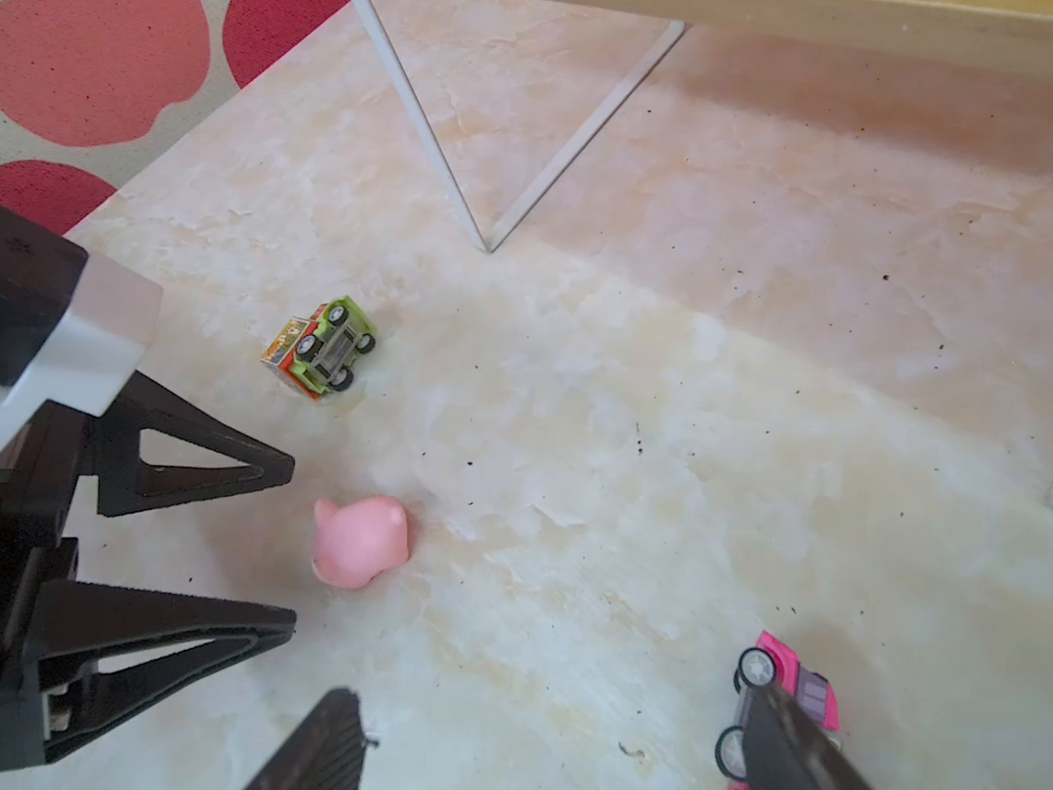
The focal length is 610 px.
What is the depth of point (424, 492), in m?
0.289
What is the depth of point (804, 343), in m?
0.271
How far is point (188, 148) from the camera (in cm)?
53.6
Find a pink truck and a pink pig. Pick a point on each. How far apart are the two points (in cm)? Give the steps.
Pink truck: at (765, 662), depth ~ 19.7 cm
Pink pig: at (356, 547), depth ~ 26.6 cm
Offset across the image ~ 15.3 cm
Depth offset = 26.6 - 19.7 = 6.9 cm
Total distance = sqrt(offset across the image**2 + depth offset**2) = sqrt(15.3**2 + 6.9**2) = 16.8 cm
